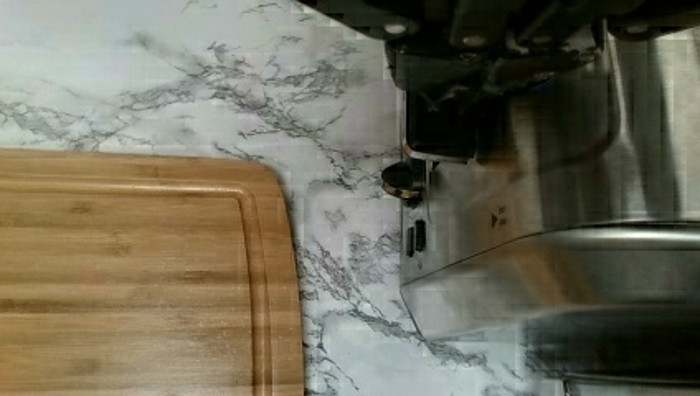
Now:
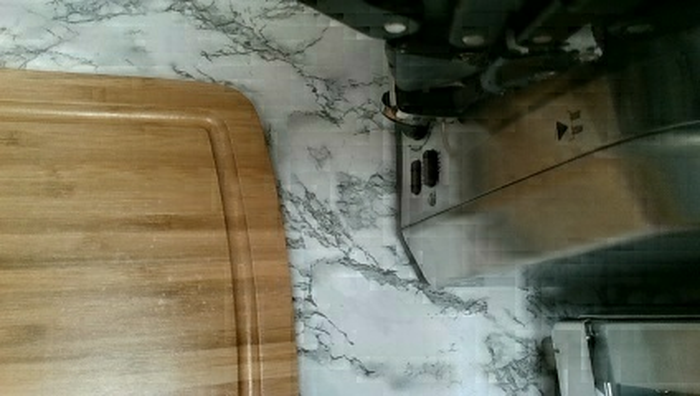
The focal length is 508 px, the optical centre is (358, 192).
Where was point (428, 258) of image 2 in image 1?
[420, 314]
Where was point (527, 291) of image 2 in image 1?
[526, 347]
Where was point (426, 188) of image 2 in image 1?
[417, 253]
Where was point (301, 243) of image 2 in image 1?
[315, 295]
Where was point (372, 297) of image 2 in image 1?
[377, 347]
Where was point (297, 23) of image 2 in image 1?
[320, 105]
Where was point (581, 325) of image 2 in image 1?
[560, 383]
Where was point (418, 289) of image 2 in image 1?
[420, 341]
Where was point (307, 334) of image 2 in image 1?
[317, 377]
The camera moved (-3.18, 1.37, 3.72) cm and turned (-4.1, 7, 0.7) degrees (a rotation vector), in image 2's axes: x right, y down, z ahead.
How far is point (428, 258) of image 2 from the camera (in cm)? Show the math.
Match in image 1: (420, 314)
Lens distortion: small
With the camera's turn undone = (420, 314) rotated by (4.1, -7, -0.7) degrees = (358, 275)
Disparity in x = 358 - 428 = -70 px
Pixels from centre = 358 - 358 = 0 px
Depth = (focal length × move right - pixels from centre × move ahead) / disparity = (508 × (-3.18) - 0 × 3.72) / (-70) = (-1615.44 - 0) / (-70) = -1615.44 / (-70) = 23.1 cm
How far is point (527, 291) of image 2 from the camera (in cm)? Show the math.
Match in image 1: (526, 347)
Lens distortion: small
With the camera's turn undone = (526, 347) rotated by (4.1, -7, -0.7) degrees = (459, 302)
Disparity in x = 459 - 527 = -68 px
Pixels from centre = 459 - 358 = 101 px
Depth = (focal length × move right - pixels from centre × move ahead) / disparity = (508 × (-3.18) - 101 × 3.72) / (-68) = (-1615.44 - 375.72) / (-68) = -1991.16 / (-68) = 29.3 cm
